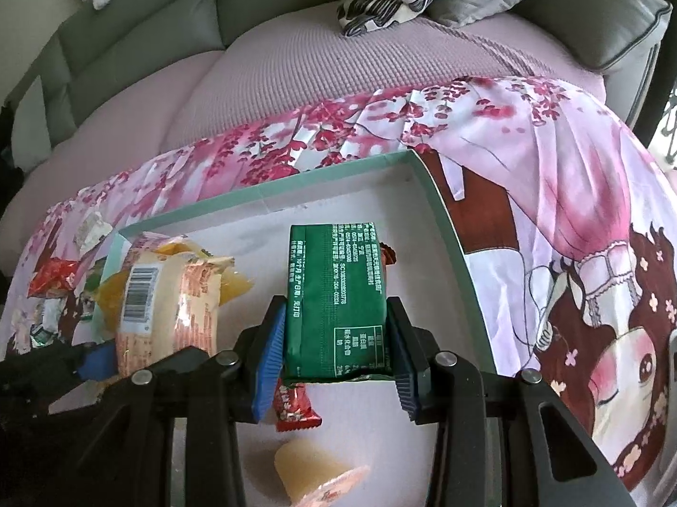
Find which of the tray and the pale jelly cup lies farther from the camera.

tray

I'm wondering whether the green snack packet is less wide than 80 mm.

Yes.

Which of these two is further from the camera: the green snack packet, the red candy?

red candy

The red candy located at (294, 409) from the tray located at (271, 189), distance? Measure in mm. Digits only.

157

